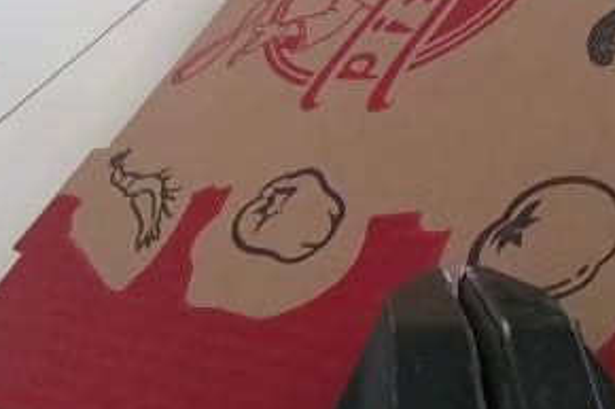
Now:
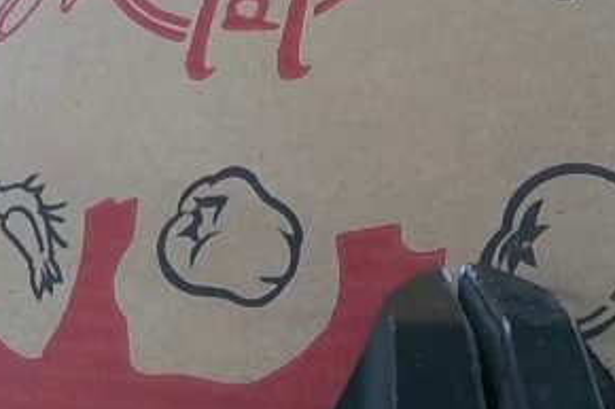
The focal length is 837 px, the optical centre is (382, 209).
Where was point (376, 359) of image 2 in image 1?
on the gripper
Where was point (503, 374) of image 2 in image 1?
on the gripper
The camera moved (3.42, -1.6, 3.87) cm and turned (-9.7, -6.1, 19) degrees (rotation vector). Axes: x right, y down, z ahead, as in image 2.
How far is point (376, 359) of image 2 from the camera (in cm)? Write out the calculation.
In image 1: it moves with the camera, so can't triangulate
Depth by eye ≈ 8.0 cm
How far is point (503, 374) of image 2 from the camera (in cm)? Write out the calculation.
In image 1: it moves with the camera, so can't triangulate
Depth by eye ≈ 7.0 cm
